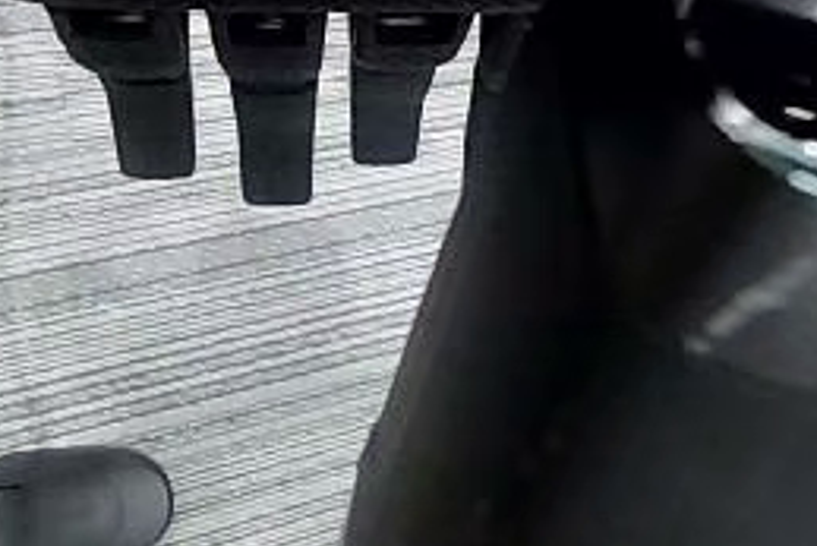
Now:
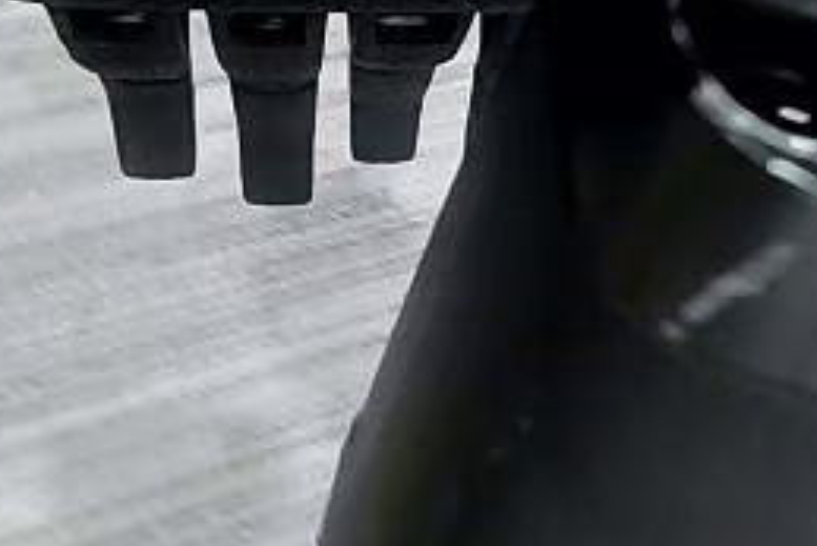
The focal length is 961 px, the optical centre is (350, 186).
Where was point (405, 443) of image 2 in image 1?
on the gripper
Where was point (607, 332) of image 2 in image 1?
on the gripper
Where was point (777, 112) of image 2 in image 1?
on the gripper
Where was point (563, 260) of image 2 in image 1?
on the gripper
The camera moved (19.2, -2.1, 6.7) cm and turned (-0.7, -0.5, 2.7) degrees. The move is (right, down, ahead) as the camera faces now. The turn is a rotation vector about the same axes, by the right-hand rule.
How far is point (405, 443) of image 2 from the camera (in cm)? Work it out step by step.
Match in image 1: it moves with the camera, so can't triangulate
Depth ≈ 7.2 cm
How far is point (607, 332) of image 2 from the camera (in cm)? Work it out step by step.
Match in image 1: it moves with the camera, so can't triangulate
Depth ≈ 5.8 cm
